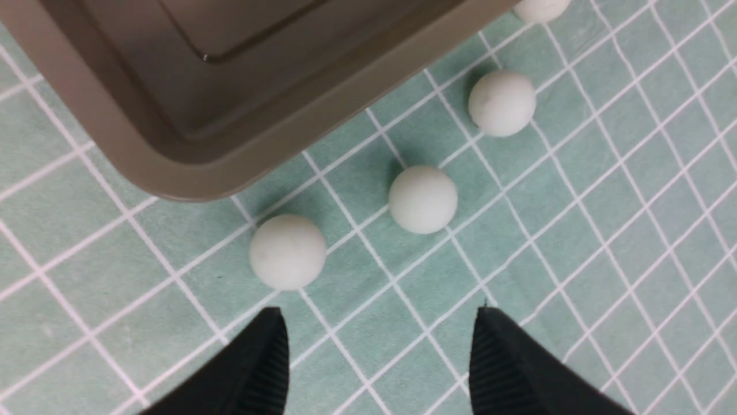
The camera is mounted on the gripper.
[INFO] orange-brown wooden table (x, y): not found
[INFO] pixel of the box: 172,176
[INFO] depth reading for the spot at pixel 3,285: 0.25 m
[INFO] 3D distance between the spot at pixel 14,286 and the spot at pixel 168,367: 0.08 m
